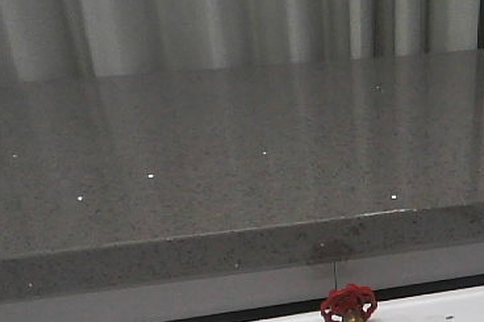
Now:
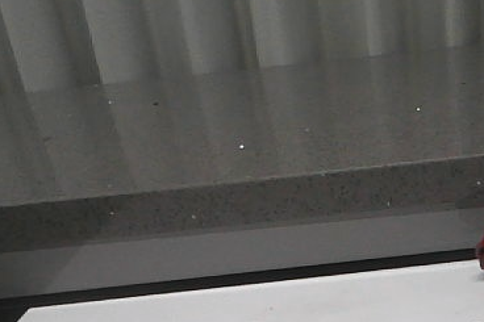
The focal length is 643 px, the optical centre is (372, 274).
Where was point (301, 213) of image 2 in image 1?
[148, 276]
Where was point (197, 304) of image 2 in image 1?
out of view
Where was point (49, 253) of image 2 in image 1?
out of view
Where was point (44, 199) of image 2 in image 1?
out of view
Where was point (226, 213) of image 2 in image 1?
[67, 279]
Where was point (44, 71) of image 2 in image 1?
out of view
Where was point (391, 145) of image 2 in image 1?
[237, 202]
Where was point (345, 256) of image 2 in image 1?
[195, 313]
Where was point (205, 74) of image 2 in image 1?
[33, 82]
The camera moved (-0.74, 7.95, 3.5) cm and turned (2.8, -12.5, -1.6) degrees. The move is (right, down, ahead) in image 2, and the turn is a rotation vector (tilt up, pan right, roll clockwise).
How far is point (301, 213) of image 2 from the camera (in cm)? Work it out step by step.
Match in image 1: (148, 276)
Lens distortion: small
With the camera's turn undone = (148, 276) rotated by (-2.8, 12.5, 1.6) degrees = (296, 303)
Disparity in y = 303 - 213 = 90 px
Pixels from centre = 303 - 274 = 29 px
Depth = (focal length × move down - pixels from centre × move ahead) / disparity = (643 × 7.95 - 29 × 3.5) / 90 = (5111.85 - 101.5) / 90 = 5010.35 / 90 = 55.7 cm
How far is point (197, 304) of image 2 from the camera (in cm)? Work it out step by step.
Match in image 1: out of view, so can't triangulate
Depth by eye ≈ 55.7 cm
